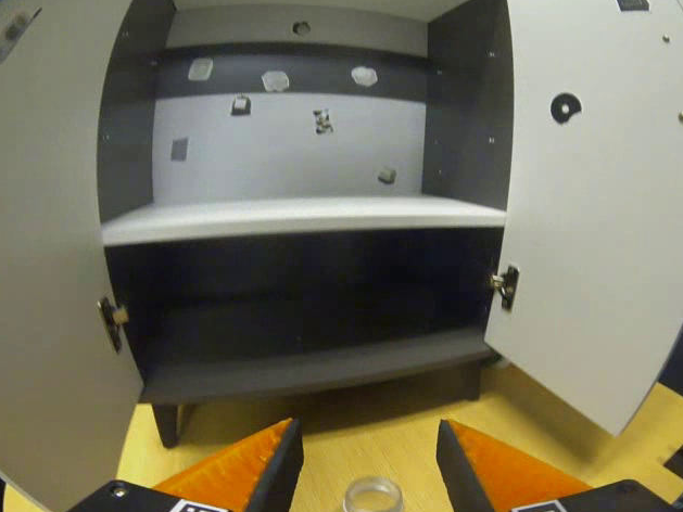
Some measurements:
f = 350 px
**what is distance between the spot at (209,220) and the spot at (539,155)
Report lengths in mm. Roughly is fine. Just the number.**
334

**What is the distance between the camera and the spot at (657,295)? Report lengths in mm. Roughly is fine. Just the number.**
186

**I'd like the distance from the camera to the spot at (298,139). Report lengths in mm. Roughly is fine. Just the number.**
544

**Do you think the spot at (539,155) or the spot at (115,386) is closer to the camera?**
spot at (115,386)

**I'm checking: the spot at (302,99) further than 200mm from the camera? Reply YES or NO.**
YES

